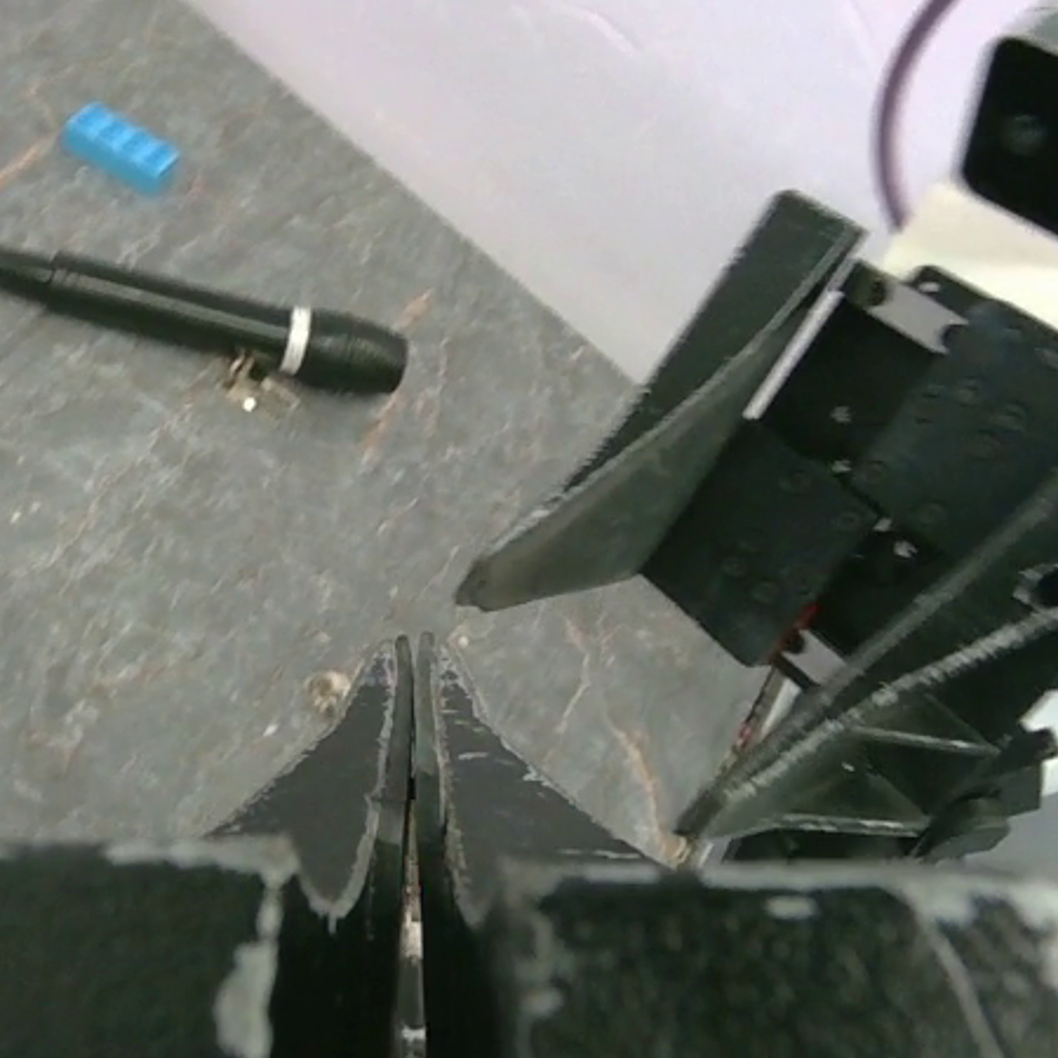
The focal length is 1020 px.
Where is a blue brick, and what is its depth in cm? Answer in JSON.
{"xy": [99, 135], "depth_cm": 63.0}
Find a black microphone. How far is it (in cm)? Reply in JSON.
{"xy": [320, 346], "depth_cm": 57.6}
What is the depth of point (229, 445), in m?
0.55
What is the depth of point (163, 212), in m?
0.64
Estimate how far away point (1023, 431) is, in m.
0.21
